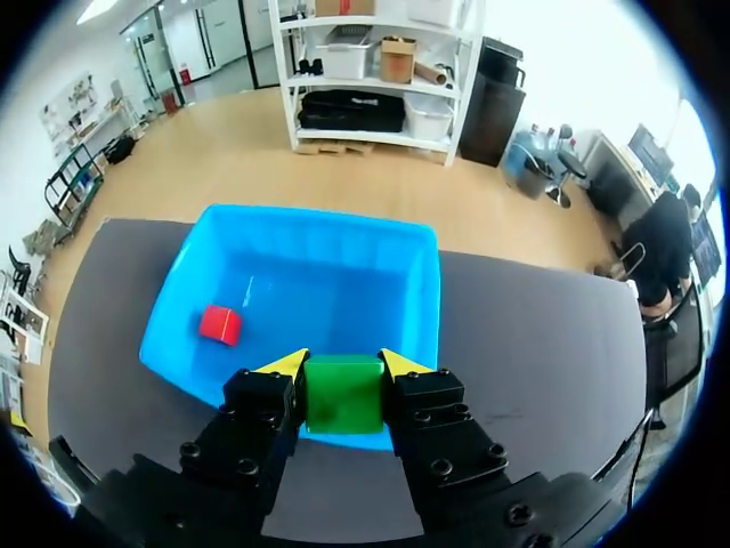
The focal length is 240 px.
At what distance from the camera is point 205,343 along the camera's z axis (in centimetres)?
21.0

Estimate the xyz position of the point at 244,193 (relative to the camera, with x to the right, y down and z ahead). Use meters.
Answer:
(-0.680, -0.459, 1.378)

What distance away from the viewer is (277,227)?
0.724ft

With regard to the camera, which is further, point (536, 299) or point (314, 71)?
point (314, 71)

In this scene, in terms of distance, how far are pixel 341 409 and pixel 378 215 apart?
122.8 centimetres

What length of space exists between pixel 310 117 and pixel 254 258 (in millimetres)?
1515

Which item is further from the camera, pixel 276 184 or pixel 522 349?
pixel 276 184

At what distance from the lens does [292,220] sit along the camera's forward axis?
21.0 cm

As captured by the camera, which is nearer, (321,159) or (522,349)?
(522,349)

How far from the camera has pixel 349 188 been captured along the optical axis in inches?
53.78

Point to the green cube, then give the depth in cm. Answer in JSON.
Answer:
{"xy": [343, 393], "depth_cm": 8.8}

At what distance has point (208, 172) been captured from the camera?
59.78 inches

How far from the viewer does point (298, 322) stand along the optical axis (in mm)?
226

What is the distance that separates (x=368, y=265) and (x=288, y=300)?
90 mm

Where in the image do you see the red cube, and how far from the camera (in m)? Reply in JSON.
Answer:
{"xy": [218, 324], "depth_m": 0.190}

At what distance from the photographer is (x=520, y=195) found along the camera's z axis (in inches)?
54.39

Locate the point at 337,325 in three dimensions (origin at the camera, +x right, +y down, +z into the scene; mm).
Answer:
(-14, 57, 225)

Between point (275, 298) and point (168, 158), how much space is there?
255.8cm

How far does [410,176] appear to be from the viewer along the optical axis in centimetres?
142.6
